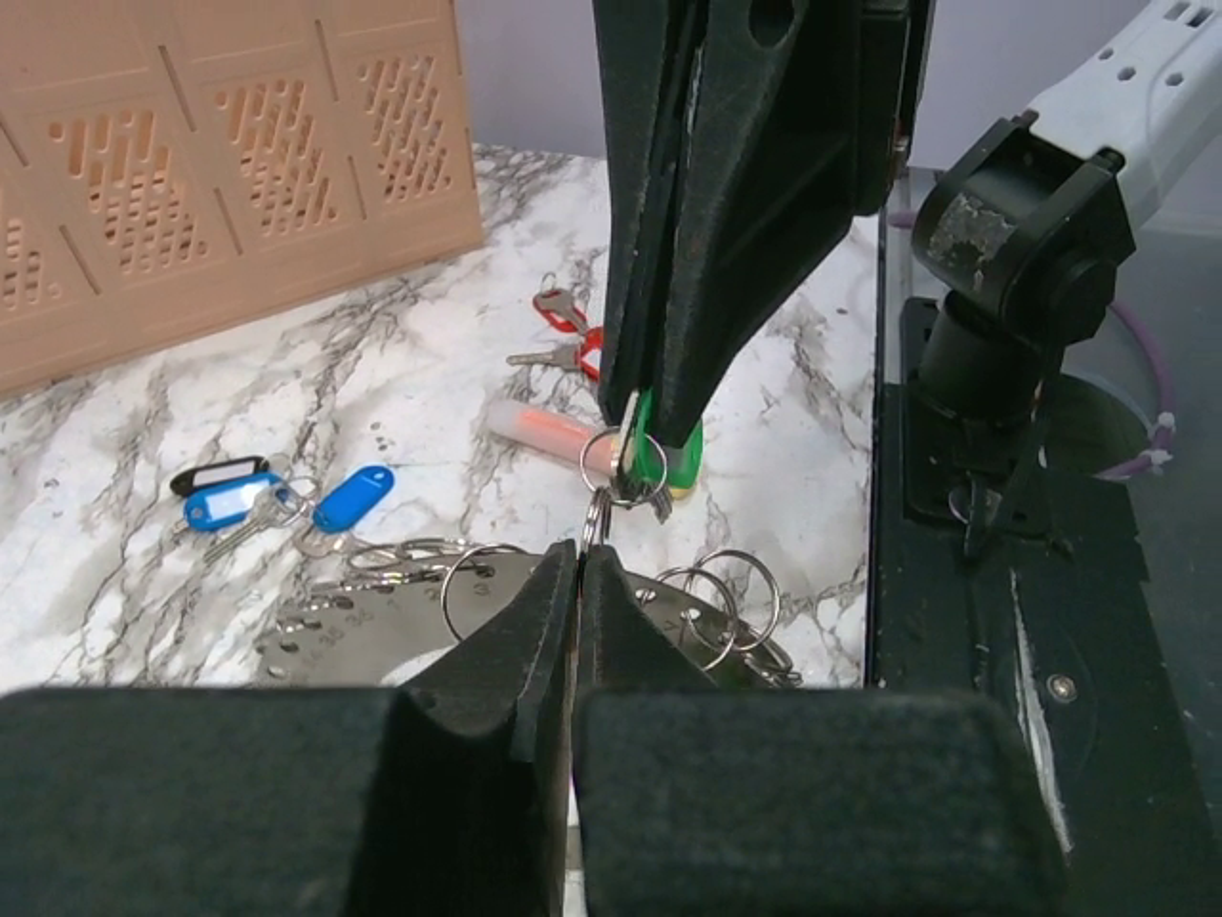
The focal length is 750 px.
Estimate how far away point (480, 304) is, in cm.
50.6
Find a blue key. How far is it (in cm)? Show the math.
Position in the image: (363, 491)
Edges: (320, 531), (385, 466)
Apparent size = sqrt((385 - 320)^2 + (531 - 466)^2) = 92 px
Real size: about 4.8 cm
Depth = focal length * real size / apparent size = 750 * 4.8 / 92 = 39.1 cm
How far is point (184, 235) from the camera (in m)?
0.434
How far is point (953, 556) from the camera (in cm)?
36.3
